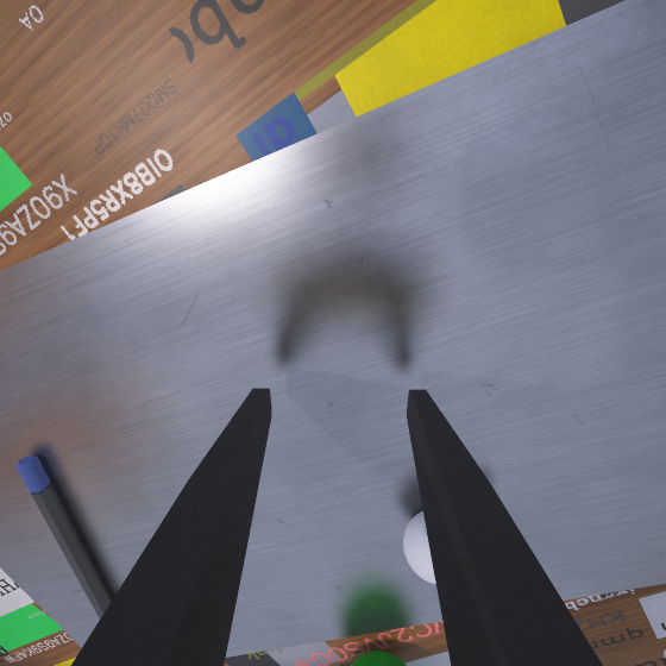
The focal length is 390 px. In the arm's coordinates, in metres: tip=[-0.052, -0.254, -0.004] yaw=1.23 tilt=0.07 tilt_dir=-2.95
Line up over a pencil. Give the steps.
Pencil: pixel (63, 532)
Going straight down, the gripper lands at: (340, 376)
Offset right in the image ~ -0.114 m
Offset up in the image ~ -0.076 m
Image right, in the arm's axes = (cos(yaw), sin(yaw)) = (cos(1.23), sin(1.23)) = (0.334, 0.942)
Image up, in the arm's axes = (-sin(yaw), cos(yaw)) = (-0.942, 0.334)
Move = offset right * image right + offset up * image up = -0.114 * (0.334, 0.942) + (-0.076) * (-0.942, 0.334) = (0.034, -0.133) m
Goal = tip + move = (-0.052, -0.254) + (0.034, -0.133) = (-0.018, -0.387) m
Distance to move = sqrt(0.034**2 + (-0.133)**2) = 0.137 m
Lined up before moving (within 0.02 m)? 0.137 >= 0.02, so no
